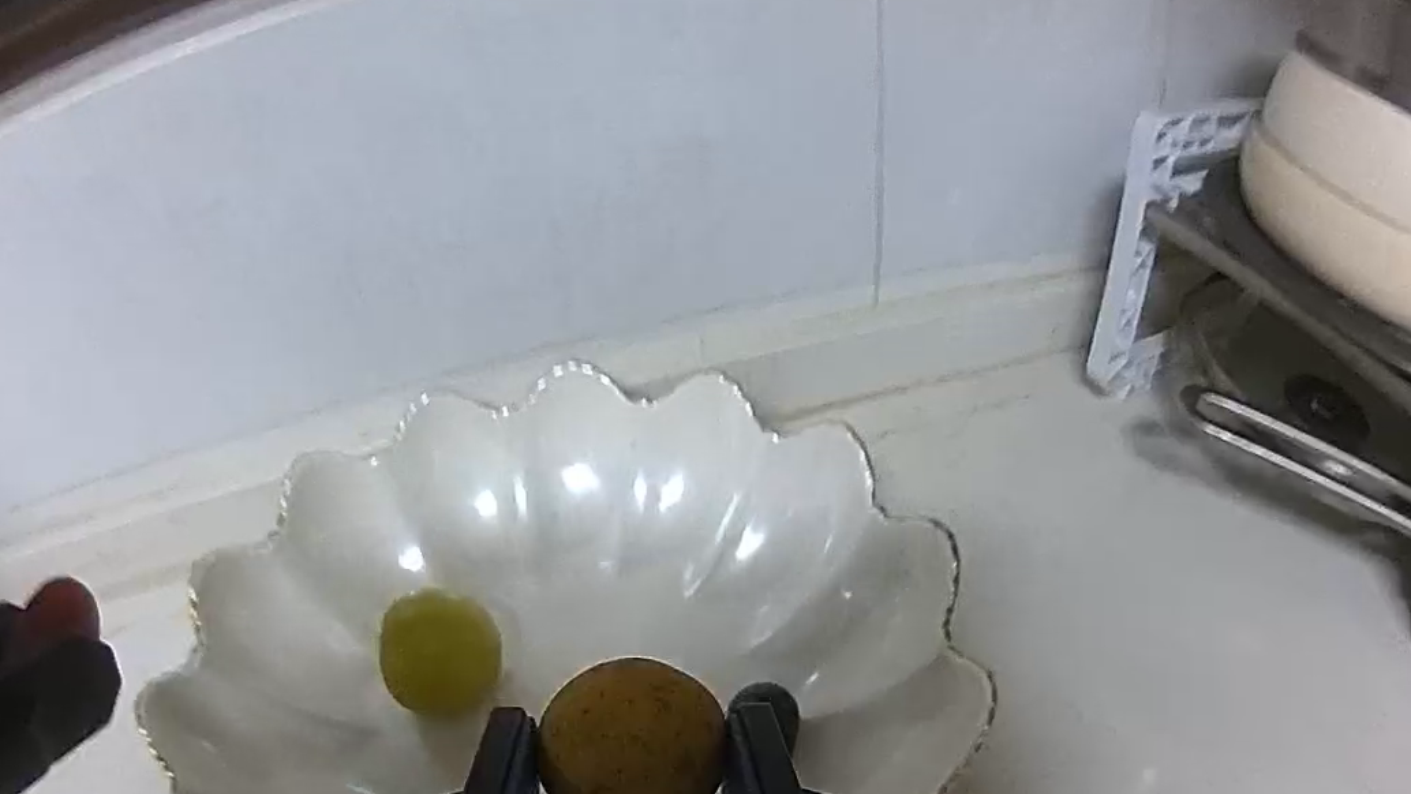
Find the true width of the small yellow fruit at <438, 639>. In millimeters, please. ~45 mm
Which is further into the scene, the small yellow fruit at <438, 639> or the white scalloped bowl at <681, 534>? The white scalloped bowl
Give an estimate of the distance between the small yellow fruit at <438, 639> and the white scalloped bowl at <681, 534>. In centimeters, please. ~11.2 cm
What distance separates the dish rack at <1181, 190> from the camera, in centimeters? ~31.6 cm
